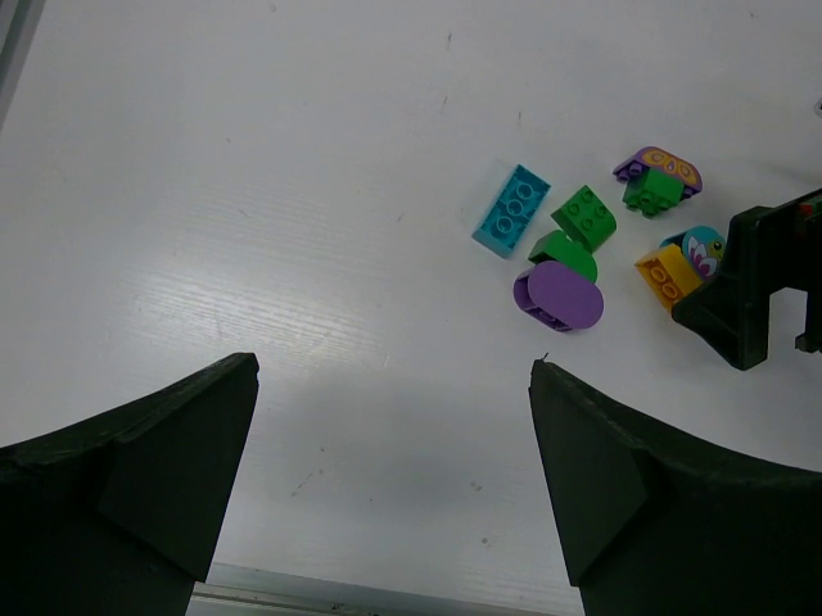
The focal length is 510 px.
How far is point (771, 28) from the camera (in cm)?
46.8
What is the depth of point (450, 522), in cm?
37.1
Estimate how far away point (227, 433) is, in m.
0.13
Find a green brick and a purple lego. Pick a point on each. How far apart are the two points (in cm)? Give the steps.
Green brick: pixel (583, 217), depth ≈ 39.5 cm
Purple lego: pixel (563, 300), depth ≈ 37.1 cm
Gap in the image plane ≈ 7.0 cm
Depth gap = 39.5 - 37.1 = 2.4 cm
Straight-line distance = √(gap in the image plane² + depth gap²) = √(7.0² + 2.4²) = 7.4 cm
